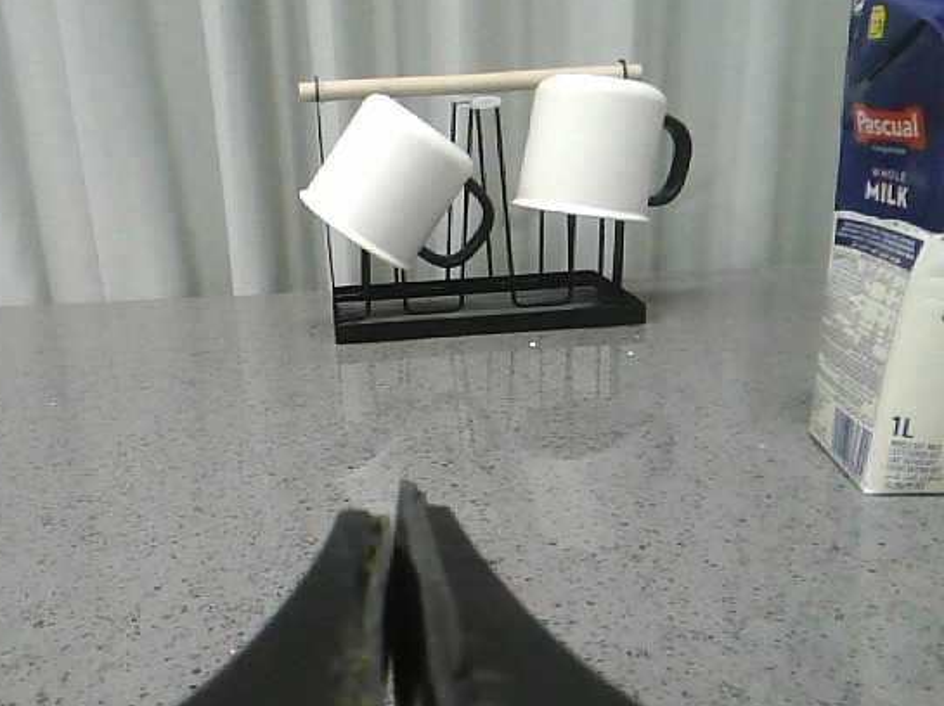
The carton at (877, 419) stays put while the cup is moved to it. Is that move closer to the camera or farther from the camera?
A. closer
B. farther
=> A
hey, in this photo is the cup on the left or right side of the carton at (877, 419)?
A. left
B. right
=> A
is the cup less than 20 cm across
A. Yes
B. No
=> A
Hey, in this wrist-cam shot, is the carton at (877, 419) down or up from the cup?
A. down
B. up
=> A
